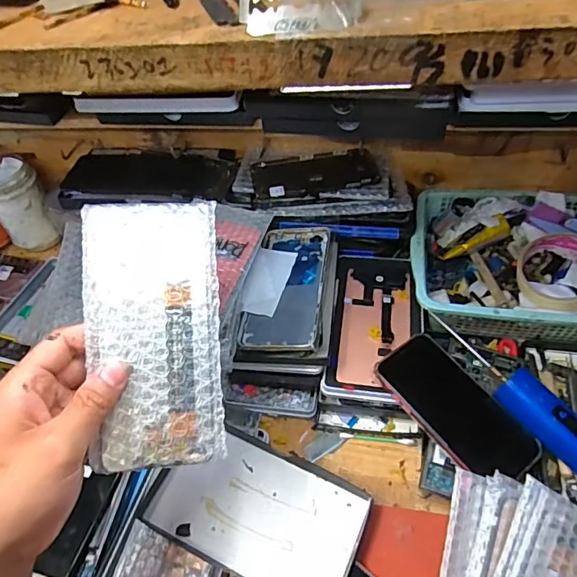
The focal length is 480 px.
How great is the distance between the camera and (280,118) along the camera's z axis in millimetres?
475

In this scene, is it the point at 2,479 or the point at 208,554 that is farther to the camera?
the point at 208,554

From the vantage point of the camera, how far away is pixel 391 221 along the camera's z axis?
1.776 ft

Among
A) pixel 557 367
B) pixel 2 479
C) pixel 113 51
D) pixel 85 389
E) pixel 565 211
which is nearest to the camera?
pixel 113 51

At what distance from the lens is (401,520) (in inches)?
16.57

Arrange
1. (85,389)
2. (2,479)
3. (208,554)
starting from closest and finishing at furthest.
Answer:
(2,479) < (85,389) < (208,554)

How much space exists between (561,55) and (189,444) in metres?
0.287

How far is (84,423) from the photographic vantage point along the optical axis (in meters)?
0.278

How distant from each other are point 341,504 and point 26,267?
0.535m

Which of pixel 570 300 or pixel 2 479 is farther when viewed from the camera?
pixel 570 300

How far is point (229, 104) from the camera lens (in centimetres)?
47.4

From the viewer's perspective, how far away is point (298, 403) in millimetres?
496

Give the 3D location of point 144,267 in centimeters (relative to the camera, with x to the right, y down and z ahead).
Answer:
(-9.6, -1.4, 32.1)

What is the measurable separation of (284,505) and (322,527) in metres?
0.037

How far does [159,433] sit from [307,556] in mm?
181

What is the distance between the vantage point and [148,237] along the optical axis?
1.054 feet

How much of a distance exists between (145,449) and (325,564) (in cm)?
19.0

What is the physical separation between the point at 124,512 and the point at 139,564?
0.052 meters

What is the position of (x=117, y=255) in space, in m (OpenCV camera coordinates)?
(-0.113, -0.022, 0.317)

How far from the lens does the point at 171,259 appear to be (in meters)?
0.325

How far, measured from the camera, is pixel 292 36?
0.165 meters

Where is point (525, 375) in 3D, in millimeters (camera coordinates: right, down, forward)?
(220, 81, 444)

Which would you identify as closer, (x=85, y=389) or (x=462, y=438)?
(x=85, y=389)
